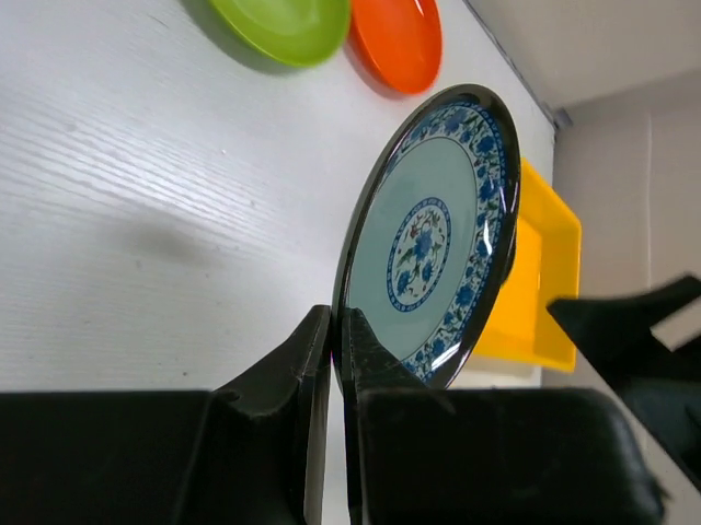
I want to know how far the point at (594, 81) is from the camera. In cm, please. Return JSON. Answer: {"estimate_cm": 70.9}
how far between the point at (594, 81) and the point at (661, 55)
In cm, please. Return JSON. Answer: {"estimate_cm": 9.5}
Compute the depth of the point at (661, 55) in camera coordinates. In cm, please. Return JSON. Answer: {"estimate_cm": 63.3}
